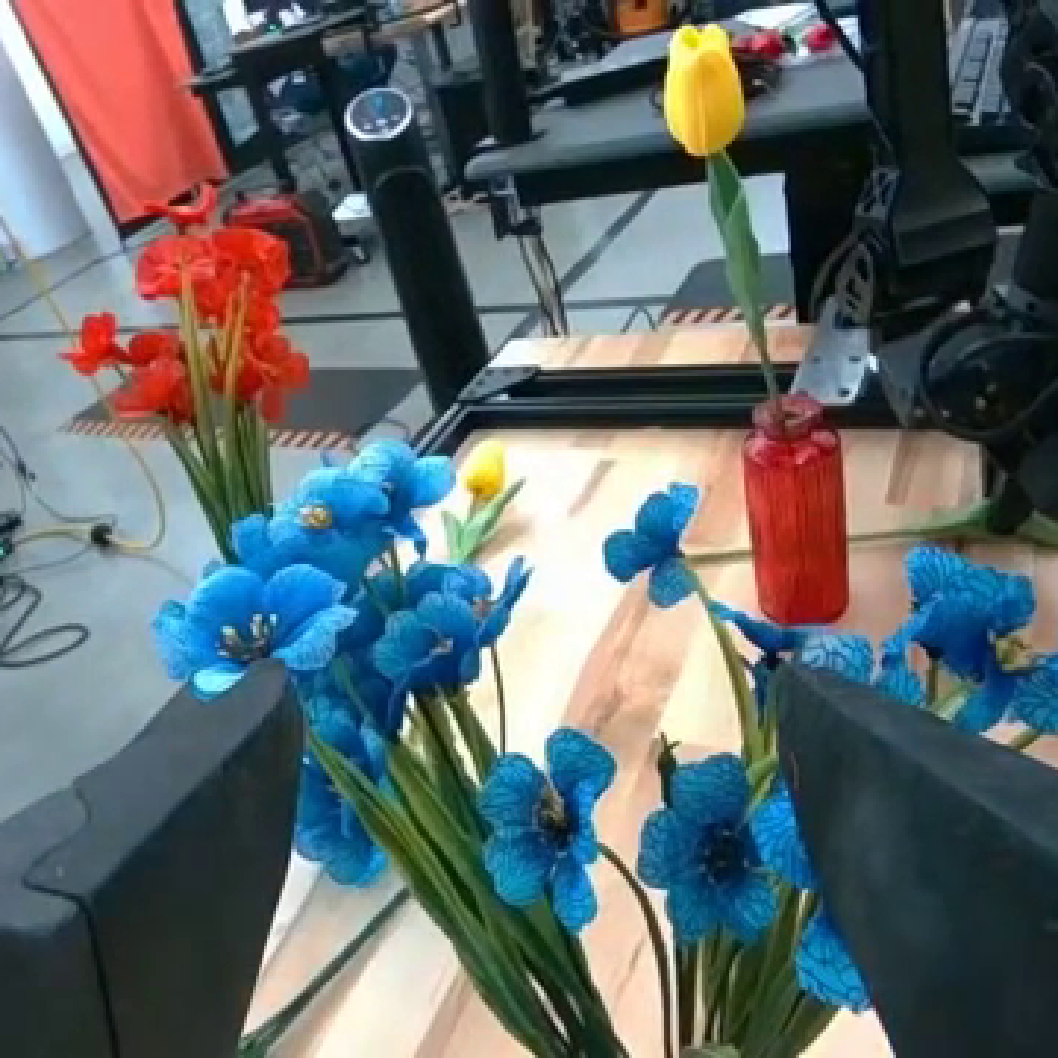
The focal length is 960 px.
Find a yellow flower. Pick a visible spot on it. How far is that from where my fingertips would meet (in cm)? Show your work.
Where the fingertips would meet: pixel (546, 704), depth ~ 11.0 cm
Yellow flower: pixel (700, 72), depth ~ 36.8 cm
Ahead = object depth - fingertip depth = 36.8 - 11.0 = 25.8 cm
Right of the fingertips ~ 8.4 cm
Down from the fingertips ~ -20.0 cm
Total distance = sqrt(ahead**2 + right**2 + down**2) = sqrt(25.8**2 + 8.4**2 + (-20.0)**2) = 33.7 cm
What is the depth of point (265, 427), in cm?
40.9
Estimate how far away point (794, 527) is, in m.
0.521
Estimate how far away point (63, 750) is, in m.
2.030
